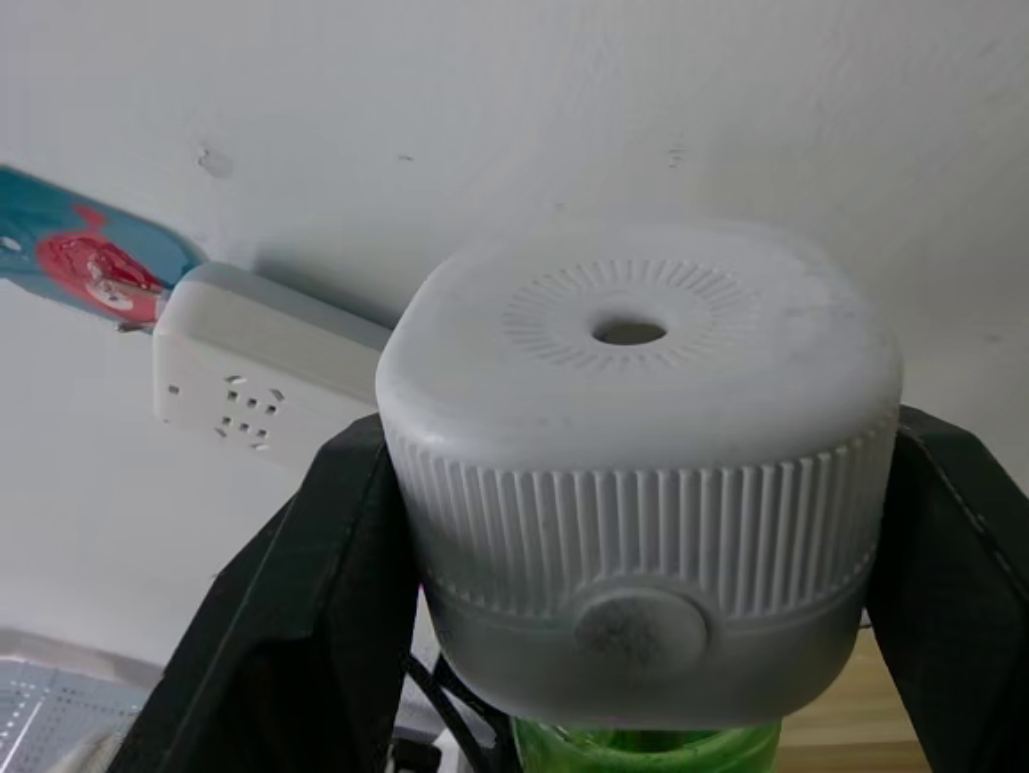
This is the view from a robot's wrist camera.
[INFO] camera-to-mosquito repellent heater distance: 62 millimeters
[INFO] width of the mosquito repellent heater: 50 millimeters
